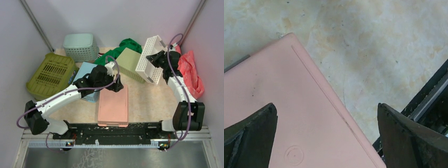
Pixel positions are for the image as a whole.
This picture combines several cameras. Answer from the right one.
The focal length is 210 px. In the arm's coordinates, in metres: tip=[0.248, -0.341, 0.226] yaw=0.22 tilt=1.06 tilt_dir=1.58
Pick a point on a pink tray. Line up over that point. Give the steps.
Pink tray: pixel (286, 130)
Where the gripper would land: (294, 111)
Error right in the image ≈ -0.010 m
Error up in the image ≈ -0.023 m
Image right, in the arm's axes = (cos(yaw), sin(yaw)) = (cos(0.22), sin(0.22)) = (0.976, 0.218)
Image up, in the arm's axes = (-sin(yaw), cos(yaw)) = (-0.218, 0.976)
Move = error right × image right + error up × image up = -0.010 × (0.976, 0.218) + (-0.023) × (-0.218, 0.976) = (-0.005, -0.025) m
Target = tip + move = (0.248, -0.341) + (-0.005, -0.025) = (0.243, -0.366) m
Length of the move = √((-0.005)² + (-0.025)²) = 0.025 m
Lined up already (within 0.02 m)? 0.025 ≥ 0.02, so no
